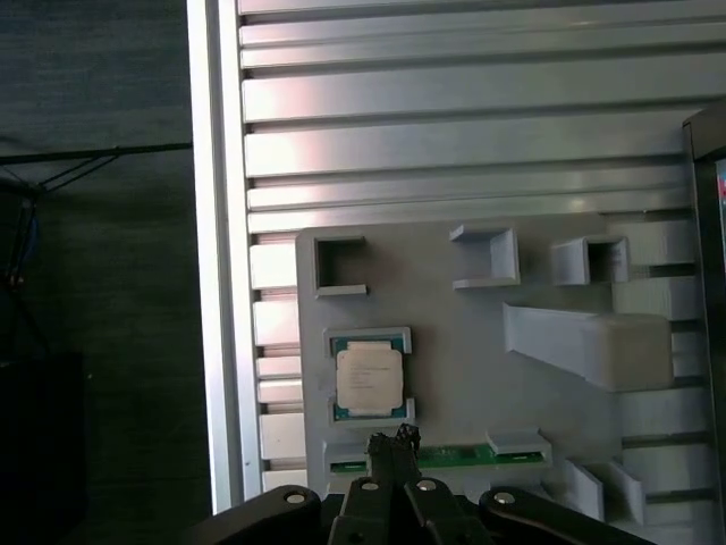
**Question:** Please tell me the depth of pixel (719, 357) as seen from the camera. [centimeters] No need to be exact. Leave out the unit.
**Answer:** 30

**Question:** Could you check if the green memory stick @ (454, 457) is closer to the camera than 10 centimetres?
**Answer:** nope

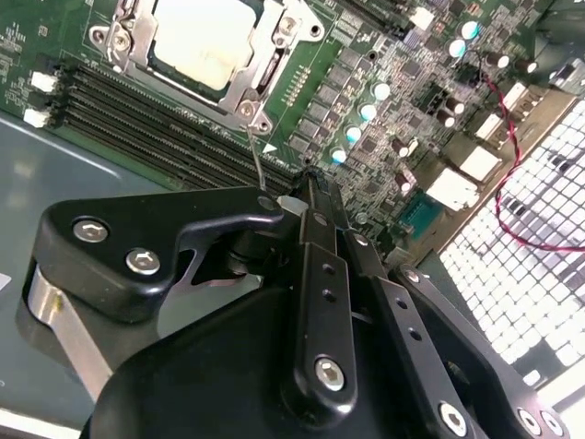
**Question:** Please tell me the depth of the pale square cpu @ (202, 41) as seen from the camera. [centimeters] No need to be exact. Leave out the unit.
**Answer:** 18

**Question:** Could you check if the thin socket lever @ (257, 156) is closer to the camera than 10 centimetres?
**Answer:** nope

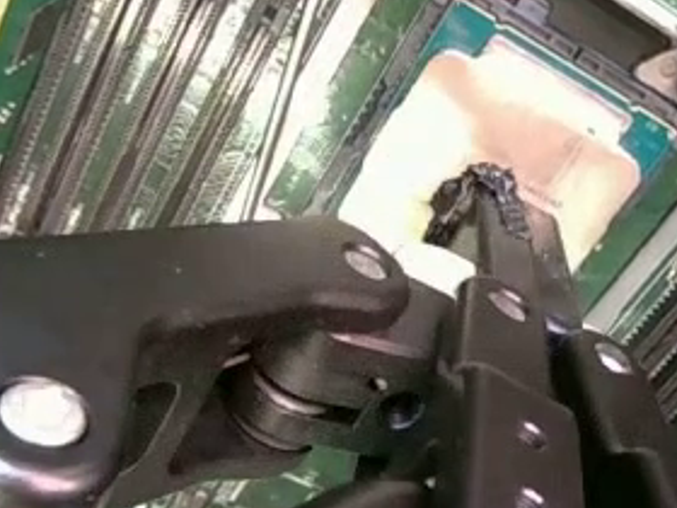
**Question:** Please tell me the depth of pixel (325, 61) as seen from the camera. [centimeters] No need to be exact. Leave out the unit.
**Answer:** 17

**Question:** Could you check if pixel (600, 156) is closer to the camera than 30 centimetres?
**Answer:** yep

